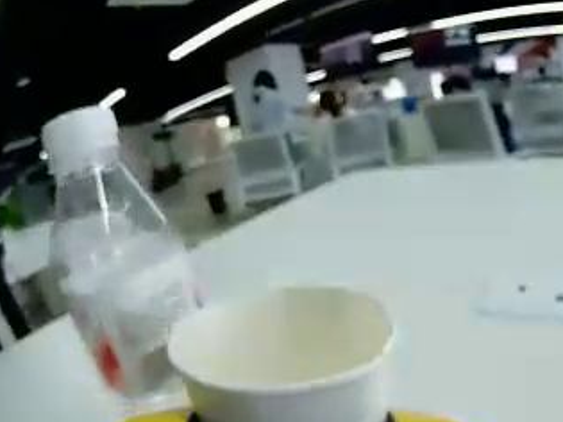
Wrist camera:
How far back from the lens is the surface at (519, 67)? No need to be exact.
Approximately 439 cm
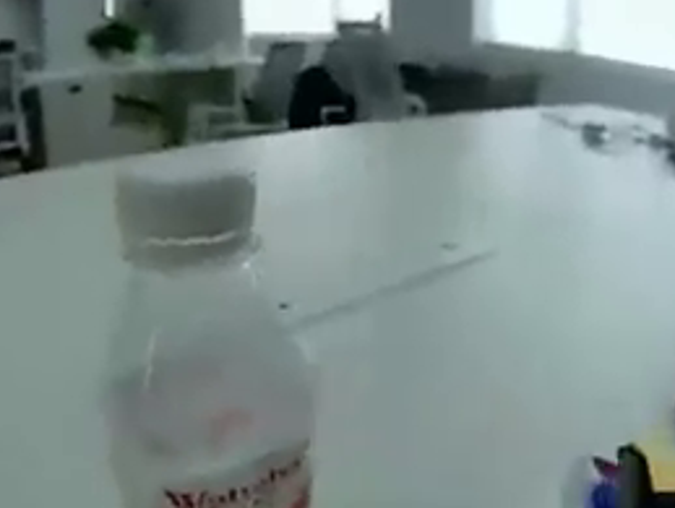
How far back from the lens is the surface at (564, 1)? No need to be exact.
Approximately 235 cm
